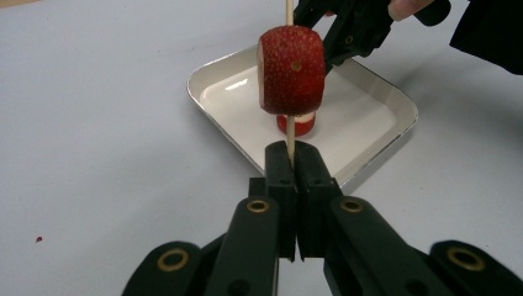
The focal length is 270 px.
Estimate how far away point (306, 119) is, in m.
0.196
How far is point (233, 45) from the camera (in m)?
0.286
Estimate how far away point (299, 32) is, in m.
0.085
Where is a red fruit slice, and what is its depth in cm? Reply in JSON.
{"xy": [291, 70], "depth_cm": 8.5}
